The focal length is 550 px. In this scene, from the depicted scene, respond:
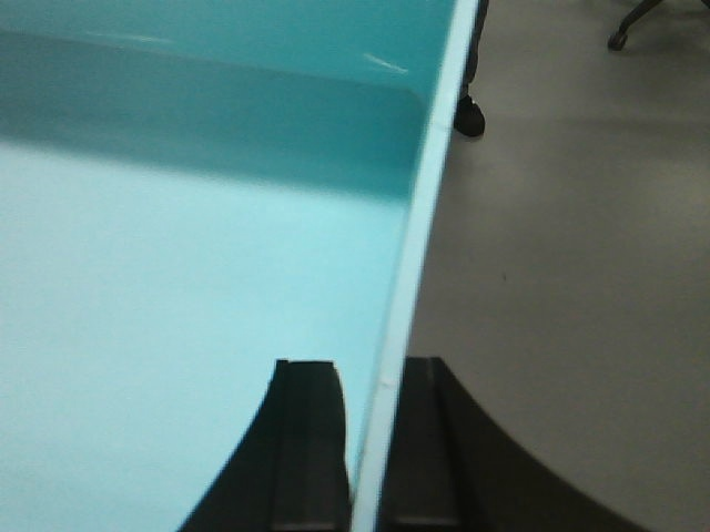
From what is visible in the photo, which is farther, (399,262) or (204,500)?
(399,262)

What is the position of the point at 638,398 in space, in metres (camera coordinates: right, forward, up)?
(0.683, 1.330, -0.363)

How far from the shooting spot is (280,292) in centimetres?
20.4

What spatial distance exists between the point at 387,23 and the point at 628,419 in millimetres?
1348

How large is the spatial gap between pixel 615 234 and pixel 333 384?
136.6cm

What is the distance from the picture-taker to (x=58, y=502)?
0.202m

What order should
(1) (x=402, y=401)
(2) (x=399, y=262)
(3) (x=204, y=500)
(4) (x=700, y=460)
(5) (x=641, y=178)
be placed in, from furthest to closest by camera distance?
(5) (x=641, y=178) → (4) (x=700, y=460) → (2) (x=399, y=262) → (1) (x=402, y=401) → (3) (x=204, y=500)

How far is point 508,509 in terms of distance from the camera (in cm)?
6.7

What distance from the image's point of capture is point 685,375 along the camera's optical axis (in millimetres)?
1367

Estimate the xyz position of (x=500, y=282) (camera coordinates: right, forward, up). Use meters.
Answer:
(0.370, 1.389, -0.087)

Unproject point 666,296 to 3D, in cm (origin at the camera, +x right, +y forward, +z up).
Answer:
(80.1, 142.2, -12.5)

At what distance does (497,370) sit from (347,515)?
4.310 feet

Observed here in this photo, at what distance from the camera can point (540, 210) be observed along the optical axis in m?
1.514

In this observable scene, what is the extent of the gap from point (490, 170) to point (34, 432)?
1.531 metres

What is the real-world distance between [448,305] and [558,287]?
0.295m

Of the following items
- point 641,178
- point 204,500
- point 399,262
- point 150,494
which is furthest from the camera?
point 641,178

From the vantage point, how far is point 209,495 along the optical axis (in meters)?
0.074

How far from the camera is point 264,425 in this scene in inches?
3.55

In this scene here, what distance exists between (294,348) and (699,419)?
1.300m

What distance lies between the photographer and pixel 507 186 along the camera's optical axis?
5.186 feet

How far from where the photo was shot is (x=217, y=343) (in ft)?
0.668

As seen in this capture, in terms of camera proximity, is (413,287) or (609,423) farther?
(609,423)

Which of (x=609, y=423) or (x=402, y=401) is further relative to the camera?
(x=609, y=423)
